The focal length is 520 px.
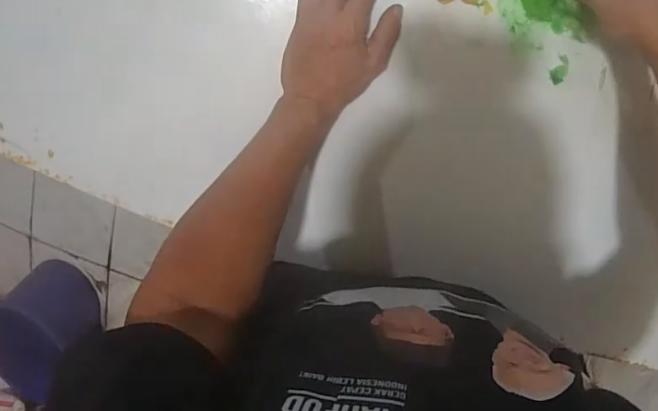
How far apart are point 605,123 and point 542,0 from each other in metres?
0.16

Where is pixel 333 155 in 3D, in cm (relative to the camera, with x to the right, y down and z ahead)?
(0.5, -5.2, 55.1)

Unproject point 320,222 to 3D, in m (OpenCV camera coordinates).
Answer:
(-0.010, 0.019, 0.582)

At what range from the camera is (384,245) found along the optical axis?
600 mm

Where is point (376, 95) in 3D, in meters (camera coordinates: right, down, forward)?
(0.048, -0.114, 0.526)

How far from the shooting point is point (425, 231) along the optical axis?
59.2cm

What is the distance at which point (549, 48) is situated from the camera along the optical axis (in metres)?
0.50

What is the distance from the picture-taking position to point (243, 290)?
0.38m

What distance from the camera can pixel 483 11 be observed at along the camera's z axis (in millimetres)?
486

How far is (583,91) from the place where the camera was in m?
0.51

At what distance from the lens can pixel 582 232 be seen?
0.58 m

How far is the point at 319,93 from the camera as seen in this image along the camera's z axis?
47.7cm

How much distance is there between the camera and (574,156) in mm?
543
